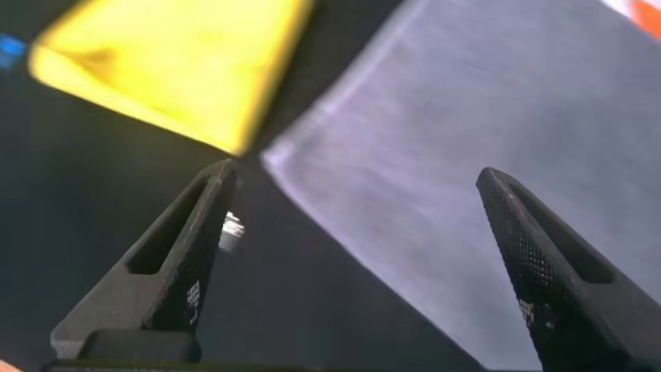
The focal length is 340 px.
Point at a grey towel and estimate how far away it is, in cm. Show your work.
Position in the image: (506, 84)
Endpoints: (399, 295), (640, 32)
Apparent size = sqrt((640 - 399)^2 + (295 - 32)^2) = 357 px
Physical size ≈ 24.1 cm
Distance from the camera = focal length * physical size / apparent size = 340 * 24.1 / 357 = 23.0 cm
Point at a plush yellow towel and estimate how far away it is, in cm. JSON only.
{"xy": [176, 61], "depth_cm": 20.3}
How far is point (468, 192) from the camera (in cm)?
23.4
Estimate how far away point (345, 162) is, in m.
0.24
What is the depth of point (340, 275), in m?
0.25
